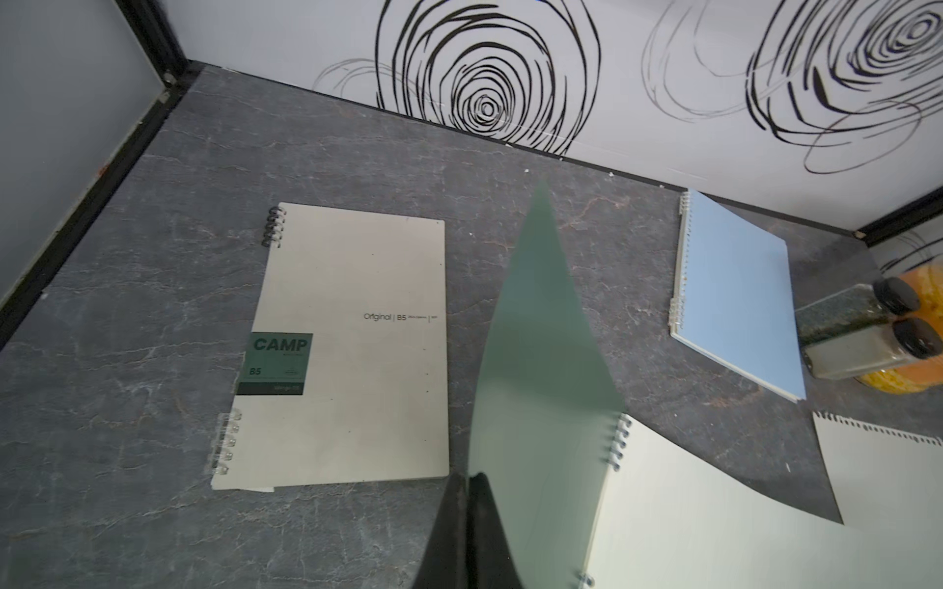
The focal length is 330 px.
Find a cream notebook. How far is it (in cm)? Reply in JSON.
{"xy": [357, 331], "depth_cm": 33.0}
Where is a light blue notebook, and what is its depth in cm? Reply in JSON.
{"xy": [735, 290], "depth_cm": 47.1}
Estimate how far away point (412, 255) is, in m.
0.378
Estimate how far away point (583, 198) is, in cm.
48.9
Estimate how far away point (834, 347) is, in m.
0.425
